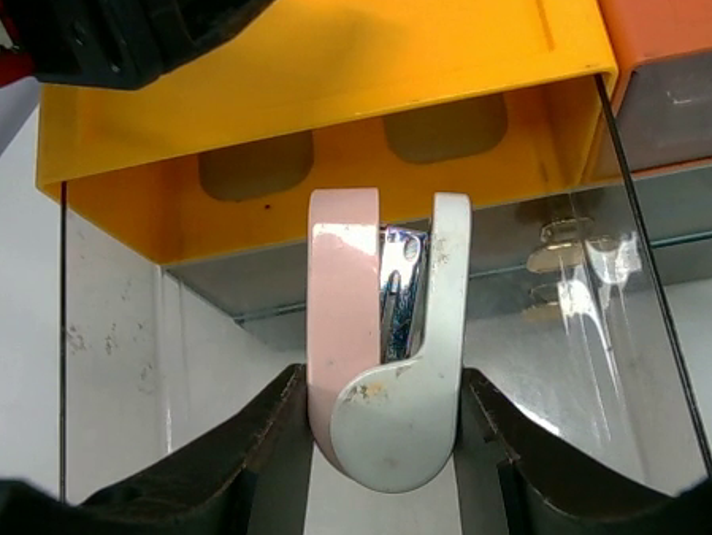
At what distance from the camera does the spot at pixel [449, 402] appear? Round it. It's about 13 cm away.
quick check: the spot at pixel [252, 192] or the spot at pixel [170, 81] closer to cam? The spot at pixel [170, 81] is nearer the lens.
Find the depth of the spot at pixel [200, 470]. Round it. That's 8 cm.
What's the range from the camera to the spot at pixel [478, 221]? Round it. Its depth is about 24 cm.
